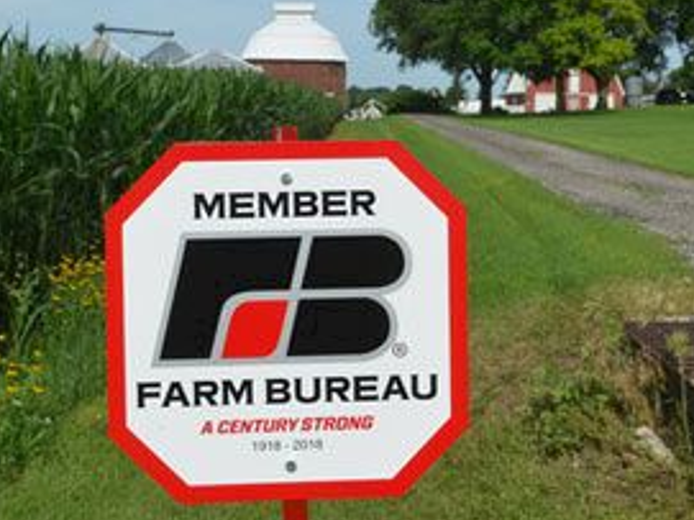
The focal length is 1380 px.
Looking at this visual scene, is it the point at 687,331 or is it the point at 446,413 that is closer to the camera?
the point at 446,413

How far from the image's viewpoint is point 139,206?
2.56m

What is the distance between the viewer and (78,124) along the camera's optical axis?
10.5m

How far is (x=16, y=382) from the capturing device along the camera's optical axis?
7.51m

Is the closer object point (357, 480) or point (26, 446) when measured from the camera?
point (357, 480)

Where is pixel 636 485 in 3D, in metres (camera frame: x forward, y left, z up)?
(5.57, -1.16, -0.90)

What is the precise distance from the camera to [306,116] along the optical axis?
4147 cm

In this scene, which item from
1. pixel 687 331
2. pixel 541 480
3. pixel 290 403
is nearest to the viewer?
pixel 290 403

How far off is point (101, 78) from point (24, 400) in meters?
5.23

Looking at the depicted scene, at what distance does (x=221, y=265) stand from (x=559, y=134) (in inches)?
2041

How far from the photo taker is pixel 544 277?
10819 millimetres

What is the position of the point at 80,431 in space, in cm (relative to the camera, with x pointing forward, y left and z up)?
(675, 129, -83)

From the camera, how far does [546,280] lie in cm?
1066

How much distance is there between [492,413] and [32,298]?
3.70 m

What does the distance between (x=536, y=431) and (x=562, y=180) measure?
65.5 feet

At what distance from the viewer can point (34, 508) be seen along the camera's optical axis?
5614mm

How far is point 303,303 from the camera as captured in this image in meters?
2.57

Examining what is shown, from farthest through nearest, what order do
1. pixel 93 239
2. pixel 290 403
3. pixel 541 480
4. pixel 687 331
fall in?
pixel 93 239, pixel 687 331, pixel 541 480, pixel 290 403

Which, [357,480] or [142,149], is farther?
[142,149]

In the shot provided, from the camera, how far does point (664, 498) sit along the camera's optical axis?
5222mm

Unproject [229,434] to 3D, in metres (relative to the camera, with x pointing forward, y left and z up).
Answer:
(2.59, 0.22, -0.32)

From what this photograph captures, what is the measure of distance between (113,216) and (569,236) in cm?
1196

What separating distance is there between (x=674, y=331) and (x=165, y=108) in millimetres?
8605
